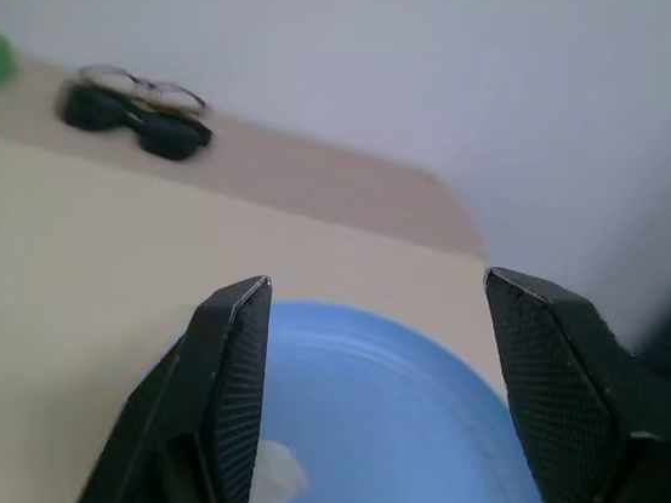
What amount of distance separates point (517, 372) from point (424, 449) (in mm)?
165

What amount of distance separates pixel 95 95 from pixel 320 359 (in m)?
0.353

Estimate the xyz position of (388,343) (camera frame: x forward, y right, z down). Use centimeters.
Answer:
(28.1, 3.2, 5.4)

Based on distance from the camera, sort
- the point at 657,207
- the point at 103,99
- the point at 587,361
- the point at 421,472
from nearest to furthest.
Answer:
the point at 587,361, the point at 421,472, the point at 103,99, the point at 657,207

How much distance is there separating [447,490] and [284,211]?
0.276 metres

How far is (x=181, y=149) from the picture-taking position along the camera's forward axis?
44.8 cm

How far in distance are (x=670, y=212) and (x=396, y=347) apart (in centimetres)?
77.4

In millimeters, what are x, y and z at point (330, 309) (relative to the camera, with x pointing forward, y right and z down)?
(279, -2, 34)

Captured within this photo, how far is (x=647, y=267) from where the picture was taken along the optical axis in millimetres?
854

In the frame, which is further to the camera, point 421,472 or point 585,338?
point 421,472

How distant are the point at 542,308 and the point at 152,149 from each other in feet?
1.410

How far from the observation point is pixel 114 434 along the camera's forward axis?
6.0 centimetres

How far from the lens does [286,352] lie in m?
0.256

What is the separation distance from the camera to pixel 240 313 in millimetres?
78

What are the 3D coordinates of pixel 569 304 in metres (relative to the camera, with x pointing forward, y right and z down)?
(0.075, 0.037, 0.008)

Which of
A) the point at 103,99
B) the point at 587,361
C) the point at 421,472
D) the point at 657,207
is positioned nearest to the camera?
the point at 587,361

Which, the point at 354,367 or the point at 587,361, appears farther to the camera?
the point at 354,367

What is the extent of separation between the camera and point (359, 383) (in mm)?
258

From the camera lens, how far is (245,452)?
0.245 ft

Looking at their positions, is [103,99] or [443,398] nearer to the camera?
[443,398]

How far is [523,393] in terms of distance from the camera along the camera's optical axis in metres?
0.082

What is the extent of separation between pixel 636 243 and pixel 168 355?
94.3 cm

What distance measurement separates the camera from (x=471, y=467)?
0.742 feet
